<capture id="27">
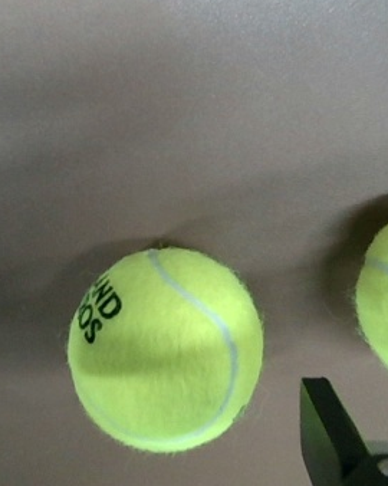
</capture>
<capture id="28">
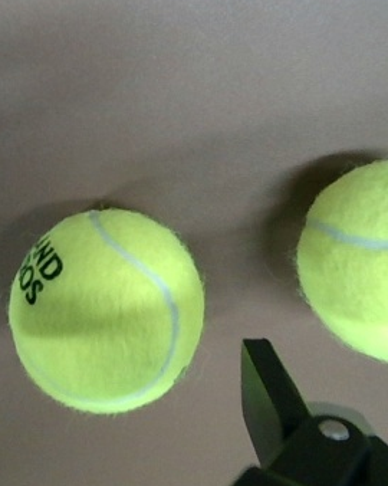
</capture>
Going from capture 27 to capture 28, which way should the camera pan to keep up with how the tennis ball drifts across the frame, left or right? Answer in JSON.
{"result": "left"}
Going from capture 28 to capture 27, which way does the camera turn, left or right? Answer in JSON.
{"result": "left"}
